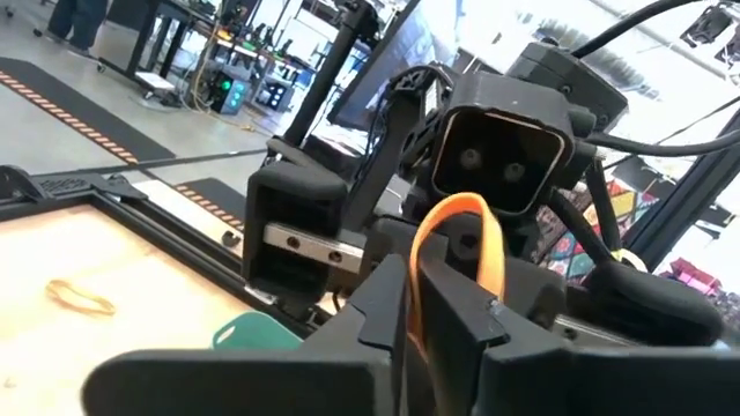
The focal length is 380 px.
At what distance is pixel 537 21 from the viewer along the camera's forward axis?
13.598 ft

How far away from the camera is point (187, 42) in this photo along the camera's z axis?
13.465 feet

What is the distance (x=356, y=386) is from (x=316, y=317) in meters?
0.594

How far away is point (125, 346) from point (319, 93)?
0.731 meters

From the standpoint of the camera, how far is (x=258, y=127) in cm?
485.0

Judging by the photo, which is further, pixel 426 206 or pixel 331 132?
pixel 331 132

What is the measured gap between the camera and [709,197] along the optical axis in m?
0.443

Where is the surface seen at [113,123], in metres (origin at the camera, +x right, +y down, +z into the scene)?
(-2.109, -0.721, 3.018)

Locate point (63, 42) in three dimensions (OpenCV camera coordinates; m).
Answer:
(-3.125, -1.710, 3.737)

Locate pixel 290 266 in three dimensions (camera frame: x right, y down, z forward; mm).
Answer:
(-42, 28, 190)

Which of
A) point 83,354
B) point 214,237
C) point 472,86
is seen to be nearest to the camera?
point 472,86

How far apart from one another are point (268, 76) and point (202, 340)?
4662 mm

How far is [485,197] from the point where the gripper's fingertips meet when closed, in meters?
0.073

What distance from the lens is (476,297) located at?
0.252 feet

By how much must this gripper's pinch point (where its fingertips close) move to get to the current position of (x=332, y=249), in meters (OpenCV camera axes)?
(-0.028, -0.003, 0.056)

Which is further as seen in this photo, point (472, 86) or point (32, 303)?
point (32, 303)

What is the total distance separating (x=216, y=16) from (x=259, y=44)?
0.529 meters

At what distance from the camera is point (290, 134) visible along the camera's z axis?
1.012 metres

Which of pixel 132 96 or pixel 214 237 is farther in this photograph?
pixel 132 96

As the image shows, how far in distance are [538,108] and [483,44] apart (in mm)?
4745

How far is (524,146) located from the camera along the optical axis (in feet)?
0.483

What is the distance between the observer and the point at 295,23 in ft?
14.630

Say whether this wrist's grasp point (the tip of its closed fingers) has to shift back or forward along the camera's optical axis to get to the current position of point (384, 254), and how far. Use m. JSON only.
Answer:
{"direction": "forward", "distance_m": 0.034}

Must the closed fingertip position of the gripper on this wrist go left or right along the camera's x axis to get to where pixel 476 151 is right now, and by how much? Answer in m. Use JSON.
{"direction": "right", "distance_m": 0.033}

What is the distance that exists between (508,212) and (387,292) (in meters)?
0.105

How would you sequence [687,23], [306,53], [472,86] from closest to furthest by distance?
[472,86]
[687,23]
[306,53]

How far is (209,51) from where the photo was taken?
4165 millimetres
